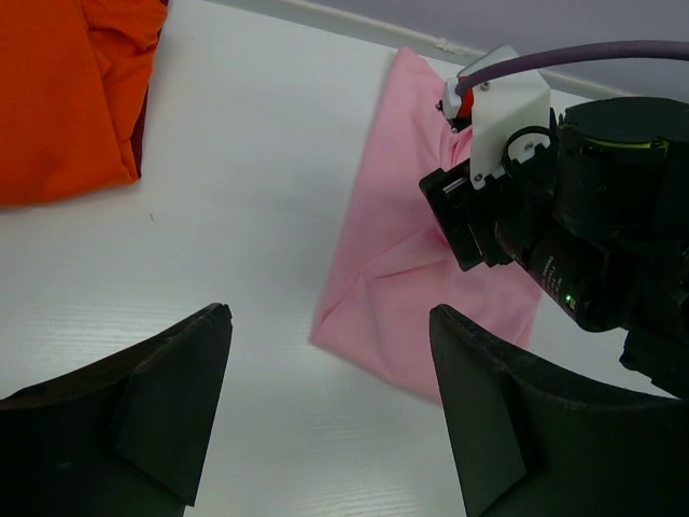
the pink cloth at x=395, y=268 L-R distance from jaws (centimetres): right: 5
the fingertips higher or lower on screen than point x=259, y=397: higher
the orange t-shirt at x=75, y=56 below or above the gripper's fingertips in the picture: above
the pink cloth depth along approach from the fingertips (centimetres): 18
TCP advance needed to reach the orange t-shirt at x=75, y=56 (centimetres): 24
